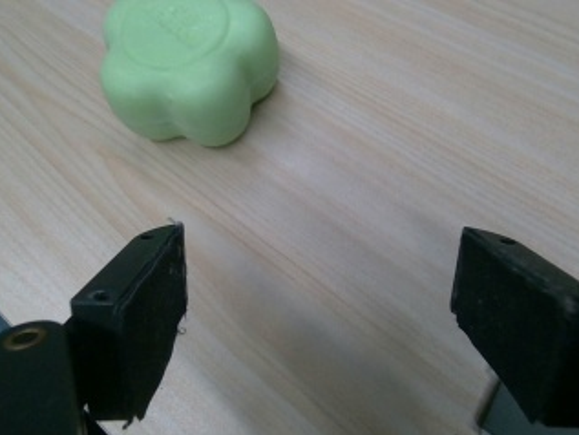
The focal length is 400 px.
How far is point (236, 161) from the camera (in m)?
0.16
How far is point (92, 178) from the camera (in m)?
0.16
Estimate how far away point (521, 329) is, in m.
0.07
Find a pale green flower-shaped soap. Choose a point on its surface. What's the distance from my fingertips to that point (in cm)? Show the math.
Where the fingertips would meet: pixel (312, 242), depth ≈ 11.2 cm
Pale green flower-shaped soap: pixel (190, 59), depth ≈ 13.1 cm
Ahead = object depth − fingertip depth = 13.1 − 11.2 = 1.9 cm
Right of the fingertips ≈ -3.8 cm
Down from the fingertips ≈ -5.9 cm
Total distance = √(ahead² + right² + down²) = √(1.9² + (-3.8)² + (-5.9)²) = 7.3 cm
